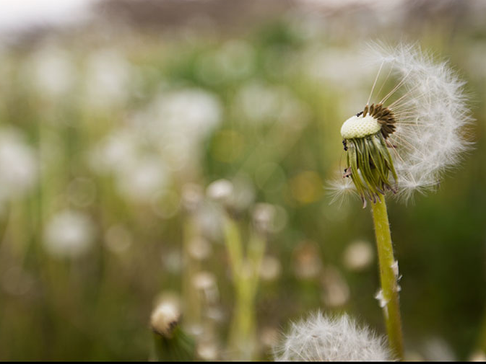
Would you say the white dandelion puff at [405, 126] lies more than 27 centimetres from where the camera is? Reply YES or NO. NO
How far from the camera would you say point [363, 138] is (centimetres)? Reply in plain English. Point [363, 138] appears at a camera distance of 14.0 centimetres.
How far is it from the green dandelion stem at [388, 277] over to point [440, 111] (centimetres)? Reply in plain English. The straight-line distance between the green dandelion stem at [388, 277] and point [440, 111] is 4.8 centimetres.
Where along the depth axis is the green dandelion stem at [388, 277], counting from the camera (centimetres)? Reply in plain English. The green dandelion stem at [388, 277] appears at a camera distance of 15.1 centimetres.
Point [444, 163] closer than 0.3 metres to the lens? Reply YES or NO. YES
